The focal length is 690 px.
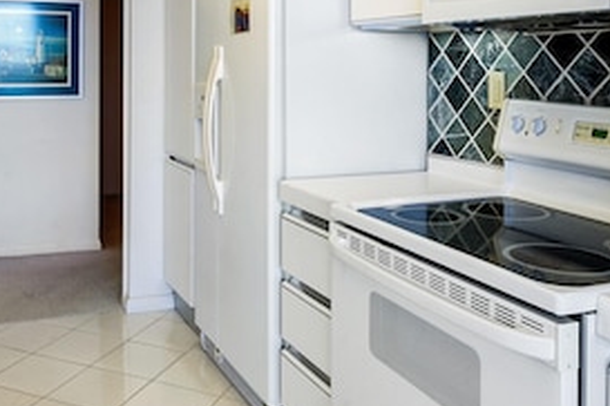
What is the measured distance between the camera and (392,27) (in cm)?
230

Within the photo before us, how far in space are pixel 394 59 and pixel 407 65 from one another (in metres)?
0.06

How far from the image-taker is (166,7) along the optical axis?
136 inches

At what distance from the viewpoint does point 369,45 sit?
94.6 inches

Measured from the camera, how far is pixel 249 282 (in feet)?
8.47

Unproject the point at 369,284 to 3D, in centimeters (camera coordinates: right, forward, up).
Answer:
(15, 178, -19)

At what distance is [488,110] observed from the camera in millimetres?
2307

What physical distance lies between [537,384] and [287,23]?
4.51 feet

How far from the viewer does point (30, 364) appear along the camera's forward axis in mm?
2977

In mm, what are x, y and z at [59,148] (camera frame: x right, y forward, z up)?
(-1685, 4539, 368)

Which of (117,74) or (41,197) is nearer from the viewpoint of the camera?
(41,197)

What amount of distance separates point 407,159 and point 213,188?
0.74 m

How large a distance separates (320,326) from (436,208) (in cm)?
52

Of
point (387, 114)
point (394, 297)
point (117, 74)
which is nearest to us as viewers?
point (394, 297)

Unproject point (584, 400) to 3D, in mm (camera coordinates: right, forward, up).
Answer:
(451, 1296, -315)

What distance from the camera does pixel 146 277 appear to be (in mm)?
3681

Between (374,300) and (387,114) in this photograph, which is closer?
(374,300)

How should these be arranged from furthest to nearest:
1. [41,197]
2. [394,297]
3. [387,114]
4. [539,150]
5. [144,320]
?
1. [41,197]
2. [144,320]
3. [387,114]
4. [539,150]
5. [394,297]

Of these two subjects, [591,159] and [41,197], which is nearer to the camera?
[591,159]

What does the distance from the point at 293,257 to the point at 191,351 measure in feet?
3.80

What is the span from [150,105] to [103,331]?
3.80 feet

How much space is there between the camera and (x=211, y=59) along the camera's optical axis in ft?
9.14

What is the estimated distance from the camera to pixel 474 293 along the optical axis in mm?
1438
